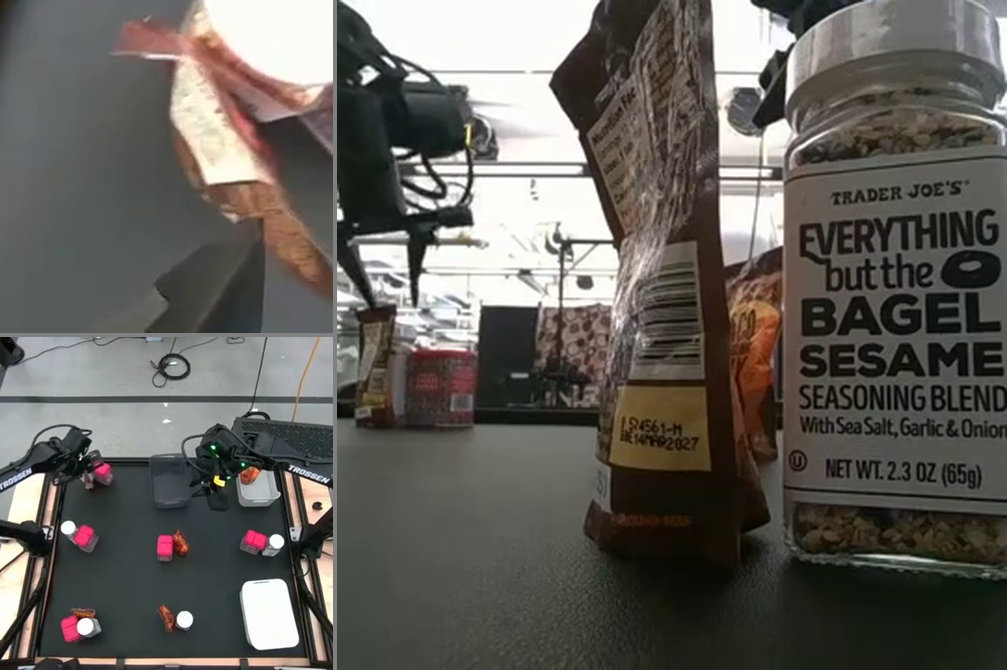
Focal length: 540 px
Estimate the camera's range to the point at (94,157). 226mm.
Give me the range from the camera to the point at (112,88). 223mm.
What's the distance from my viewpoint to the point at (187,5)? 220mm.
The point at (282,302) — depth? 227mm.
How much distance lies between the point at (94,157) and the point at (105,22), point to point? 53mm.
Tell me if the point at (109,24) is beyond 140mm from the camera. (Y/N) Y.
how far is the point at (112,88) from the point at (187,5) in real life 45mm.
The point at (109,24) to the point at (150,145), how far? 50mm.
